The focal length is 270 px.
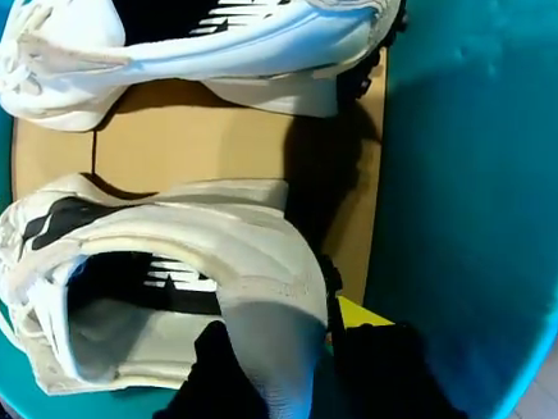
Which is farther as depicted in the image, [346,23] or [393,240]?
[393,240]

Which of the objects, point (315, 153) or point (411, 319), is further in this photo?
point (315, 153)

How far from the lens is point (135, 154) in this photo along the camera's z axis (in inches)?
6.57

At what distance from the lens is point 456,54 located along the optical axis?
7.3 cm

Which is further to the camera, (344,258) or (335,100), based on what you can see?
(344,258)

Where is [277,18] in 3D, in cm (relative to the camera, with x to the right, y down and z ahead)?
(-0.2, -5.4, 6.2)

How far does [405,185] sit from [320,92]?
0.07 meters

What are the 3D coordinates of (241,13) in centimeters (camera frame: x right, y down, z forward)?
(-2.2, -9.6, 10.7)

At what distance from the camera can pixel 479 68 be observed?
0.200 ft

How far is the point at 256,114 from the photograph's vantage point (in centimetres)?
15.8

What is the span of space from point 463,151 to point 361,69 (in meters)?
0.07

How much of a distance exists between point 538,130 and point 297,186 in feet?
0.44

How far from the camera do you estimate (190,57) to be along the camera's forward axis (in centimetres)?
7.3

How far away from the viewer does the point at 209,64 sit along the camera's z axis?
77 mm

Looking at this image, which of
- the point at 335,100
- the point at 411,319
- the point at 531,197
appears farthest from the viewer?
the point at 335,100

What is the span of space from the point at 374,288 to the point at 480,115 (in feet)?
0.41

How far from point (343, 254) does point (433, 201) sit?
8.4cm

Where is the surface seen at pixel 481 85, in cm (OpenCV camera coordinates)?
(6.4, -4.0, 6.2)

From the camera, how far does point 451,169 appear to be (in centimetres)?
8.4

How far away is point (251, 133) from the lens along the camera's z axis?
16.1 cm

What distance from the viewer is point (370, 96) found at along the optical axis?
0.15 meters

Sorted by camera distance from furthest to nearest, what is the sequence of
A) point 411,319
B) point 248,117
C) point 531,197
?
point 248,117 → point 411,319 → point 531,197

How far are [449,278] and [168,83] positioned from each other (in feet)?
0.63
